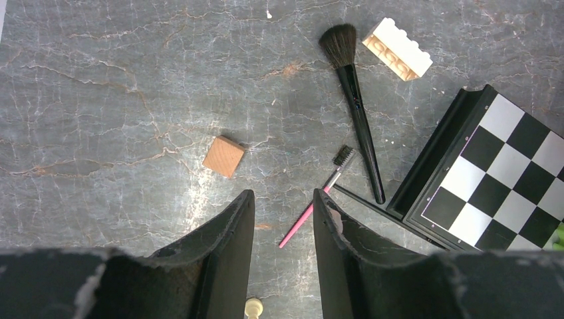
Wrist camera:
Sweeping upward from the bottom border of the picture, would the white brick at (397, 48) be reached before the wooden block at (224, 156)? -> No.
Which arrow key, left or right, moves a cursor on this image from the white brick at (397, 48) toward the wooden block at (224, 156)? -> Left.
